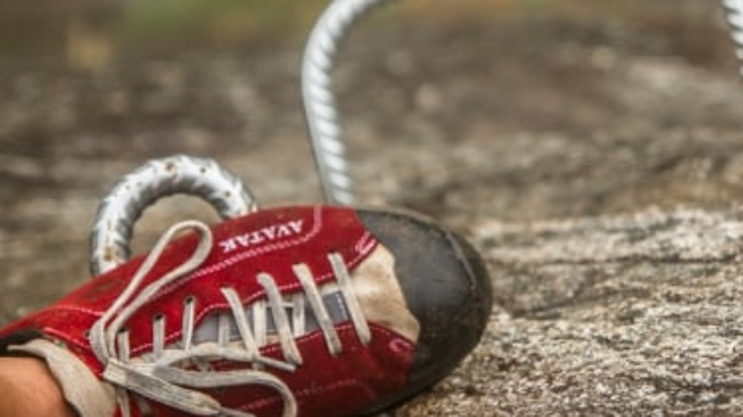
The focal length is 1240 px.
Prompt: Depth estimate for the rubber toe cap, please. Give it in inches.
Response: 23.1

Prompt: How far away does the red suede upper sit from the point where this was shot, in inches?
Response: 23.5

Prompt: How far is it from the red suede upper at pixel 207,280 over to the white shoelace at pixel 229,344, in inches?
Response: 1.4

